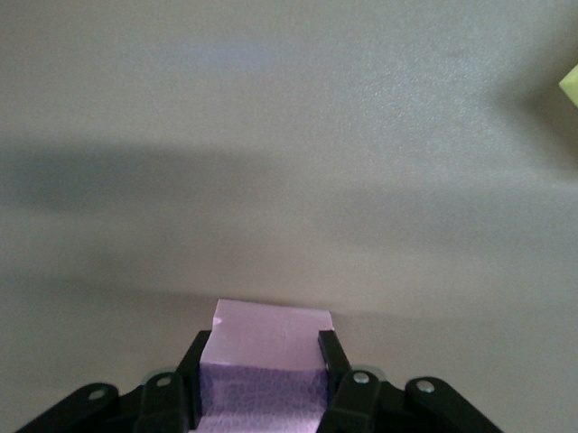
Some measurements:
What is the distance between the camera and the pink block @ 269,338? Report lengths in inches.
about 5.9 in
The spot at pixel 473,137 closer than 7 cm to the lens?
no
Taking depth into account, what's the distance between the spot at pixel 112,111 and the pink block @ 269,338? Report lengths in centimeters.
about 12.7 cm
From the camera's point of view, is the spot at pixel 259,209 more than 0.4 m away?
no
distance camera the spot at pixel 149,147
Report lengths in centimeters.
about 16.6 cm
